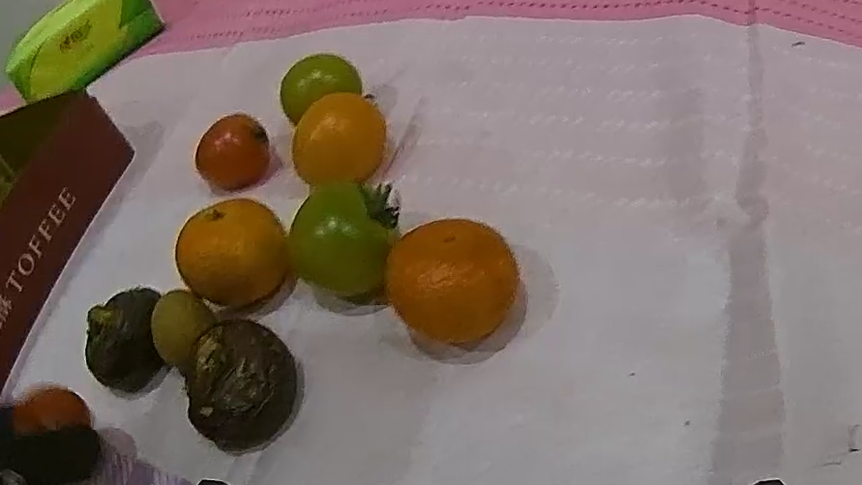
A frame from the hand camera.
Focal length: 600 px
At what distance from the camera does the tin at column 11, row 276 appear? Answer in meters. The tin at column 11, row 276 sits about 0.216 m away.
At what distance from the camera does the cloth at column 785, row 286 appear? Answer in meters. The cloth at column 785, row 286 sits about 0.162 m away.
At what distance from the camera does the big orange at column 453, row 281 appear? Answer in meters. The big orange at column 453, row 281 sits about 0.155 m away.
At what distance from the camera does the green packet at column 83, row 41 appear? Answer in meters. The green packet at column 83, row 41 sits about 0.352 m away.
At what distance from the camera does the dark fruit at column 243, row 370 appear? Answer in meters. The dark fruit at column 243, row 370 sits about 0.162 m away.
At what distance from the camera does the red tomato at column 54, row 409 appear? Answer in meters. The red tomato at column 54, row 409 sits about 0.150 m away.
